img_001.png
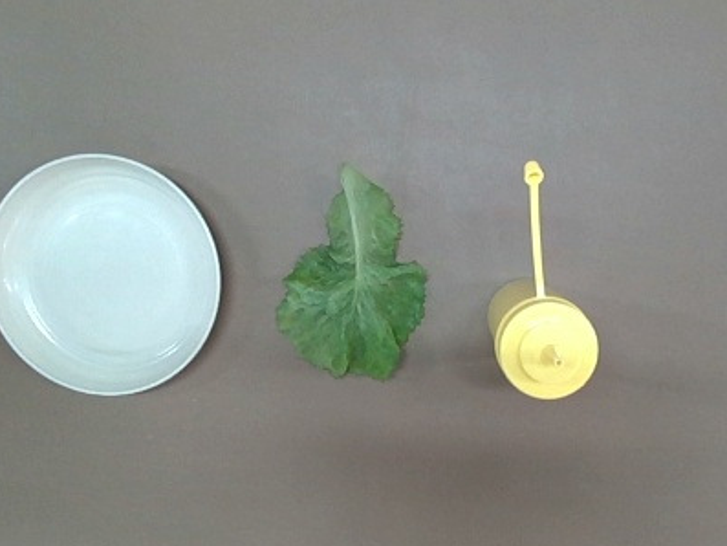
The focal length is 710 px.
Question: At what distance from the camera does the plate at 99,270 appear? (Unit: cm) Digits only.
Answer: 62.6

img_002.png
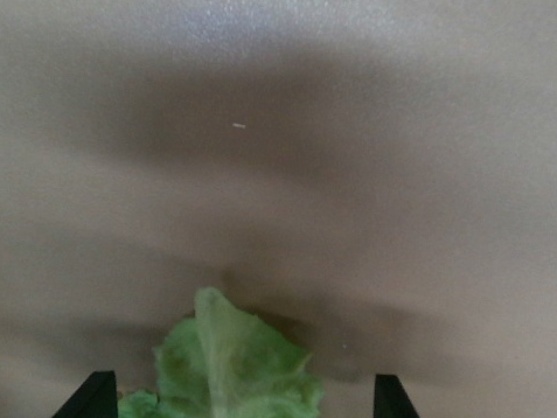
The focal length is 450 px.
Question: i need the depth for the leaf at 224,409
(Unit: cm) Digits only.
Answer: 15.4

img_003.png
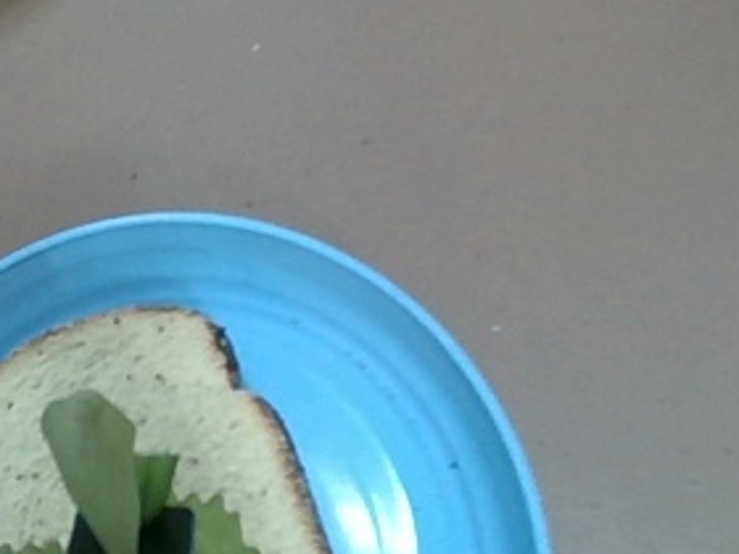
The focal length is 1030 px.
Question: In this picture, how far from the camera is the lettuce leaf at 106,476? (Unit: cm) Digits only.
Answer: 14.8

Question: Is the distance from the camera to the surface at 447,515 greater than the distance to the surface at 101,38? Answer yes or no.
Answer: no

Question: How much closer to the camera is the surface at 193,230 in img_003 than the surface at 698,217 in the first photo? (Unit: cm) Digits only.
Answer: 27.5

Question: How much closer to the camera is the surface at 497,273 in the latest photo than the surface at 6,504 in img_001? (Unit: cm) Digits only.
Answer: 35.0

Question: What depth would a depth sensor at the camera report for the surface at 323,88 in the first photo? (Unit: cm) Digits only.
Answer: 59.6

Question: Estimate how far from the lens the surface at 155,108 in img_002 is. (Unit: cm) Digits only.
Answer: 13.8

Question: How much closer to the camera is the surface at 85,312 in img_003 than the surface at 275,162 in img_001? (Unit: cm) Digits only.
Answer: 31.9

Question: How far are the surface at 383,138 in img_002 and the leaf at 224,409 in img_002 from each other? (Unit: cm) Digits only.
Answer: 10.5

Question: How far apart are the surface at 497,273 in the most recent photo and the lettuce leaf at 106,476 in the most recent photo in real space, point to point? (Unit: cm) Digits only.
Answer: 18.0

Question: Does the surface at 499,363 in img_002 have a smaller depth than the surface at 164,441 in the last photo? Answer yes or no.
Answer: yes

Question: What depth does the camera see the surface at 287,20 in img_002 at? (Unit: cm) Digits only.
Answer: 13.0

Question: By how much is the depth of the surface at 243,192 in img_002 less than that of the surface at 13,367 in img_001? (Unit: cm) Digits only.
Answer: 50.3

